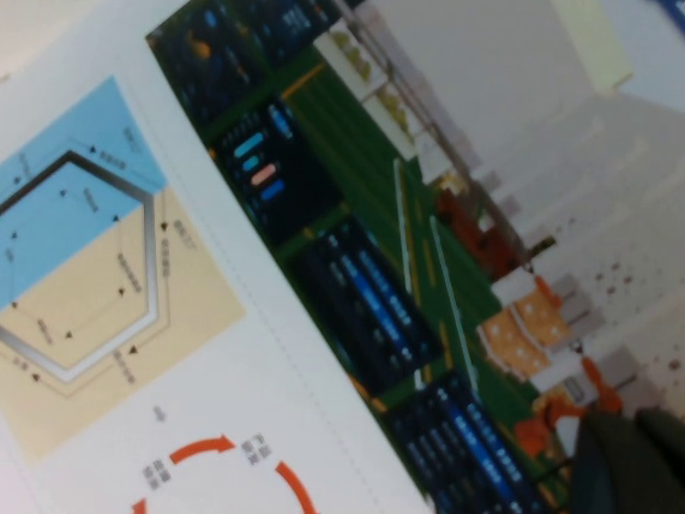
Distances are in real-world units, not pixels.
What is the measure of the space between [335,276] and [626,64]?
0.069 m

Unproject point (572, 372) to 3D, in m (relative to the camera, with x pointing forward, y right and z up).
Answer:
(0.133, 0.042, -0.021)

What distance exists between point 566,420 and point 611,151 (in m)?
0.051

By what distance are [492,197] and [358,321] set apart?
0.036 meters

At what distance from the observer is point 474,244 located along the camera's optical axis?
5.58 inches

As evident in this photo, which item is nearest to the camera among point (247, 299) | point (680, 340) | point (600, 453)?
point (600, 453)

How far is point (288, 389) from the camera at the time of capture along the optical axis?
14.8 centimetres

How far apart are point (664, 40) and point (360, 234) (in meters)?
0.068

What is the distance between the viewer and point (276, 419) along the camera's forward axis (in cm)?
14.7

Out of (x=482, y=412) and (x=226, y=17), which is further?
(x=226, y=17)

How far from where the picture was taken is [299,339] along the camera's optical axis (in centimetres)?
14.9

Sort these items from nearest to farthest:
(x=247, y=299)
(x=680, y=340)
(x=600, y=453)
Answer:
(x=600, y=453)
(x=680, y=340)
(x=247, y=299)

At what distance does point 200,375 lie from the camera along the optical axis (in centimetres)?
15.4

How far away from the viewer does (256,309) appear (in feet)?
0.499

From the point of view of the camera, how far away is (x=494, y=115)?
14.5 cm

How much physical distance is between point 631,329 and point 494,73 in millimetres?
56

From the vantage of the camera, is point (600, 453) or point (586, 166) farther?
point (586, 166)

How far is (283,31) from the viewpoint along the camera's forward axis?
0.160 meters

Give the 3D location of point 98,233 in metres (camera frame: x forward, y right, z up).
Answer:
(0.165, -0.055, 0.005)

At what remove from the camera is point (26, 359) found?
166 millimetres

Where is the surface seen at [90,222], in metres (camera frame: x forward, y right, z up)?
(0.166, -0.057, 0.008)

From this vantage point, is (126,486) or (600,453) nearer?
(600,453)

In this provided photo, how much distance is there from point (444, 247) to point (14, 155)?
10.5 centimetres
